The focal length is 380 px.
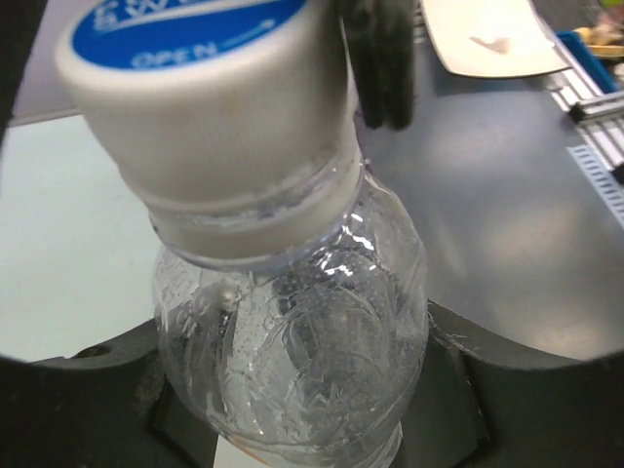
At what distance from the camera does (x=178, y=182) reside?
0.208 ft

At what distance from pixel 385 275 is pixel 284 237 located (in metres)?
0.025

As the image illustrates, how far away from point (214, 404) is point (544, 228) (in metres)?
0.568

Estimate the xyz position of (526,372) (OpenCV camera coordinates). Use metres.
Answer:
(0.030, 0.019, 0.053)

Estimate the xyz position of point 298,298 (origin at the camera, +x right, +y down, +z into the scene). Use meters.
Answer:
(-0.003, 0.012, 0.076)

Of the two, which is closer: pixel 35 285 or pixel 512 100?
pixel 35 285

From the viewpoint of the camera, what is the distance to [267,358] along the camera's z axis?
76mm

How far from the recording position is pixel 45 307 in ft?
1.490

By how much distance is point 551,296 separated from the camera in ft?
1.604

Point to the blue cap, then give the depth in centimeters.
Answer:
(205, 88), 5.3 centimeters

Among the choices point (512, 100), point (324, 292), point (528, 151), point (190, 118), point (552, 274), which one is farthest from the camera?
point (512, 100)

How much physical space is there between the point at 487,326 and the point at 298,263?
0.460 meters

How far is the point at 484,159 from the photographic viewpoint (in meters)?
0.577

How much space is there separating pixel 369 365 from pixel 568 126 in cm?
69.8

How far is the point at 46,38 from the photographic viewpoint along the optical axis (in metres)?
0.531

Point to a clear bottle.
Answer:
[292, 370]

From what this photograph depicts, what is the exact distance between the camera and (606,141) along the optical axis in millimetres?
603

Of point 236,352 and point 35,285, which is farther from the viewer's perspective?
point 35,285

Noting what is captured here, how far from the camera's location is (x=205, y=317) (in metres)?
0.082
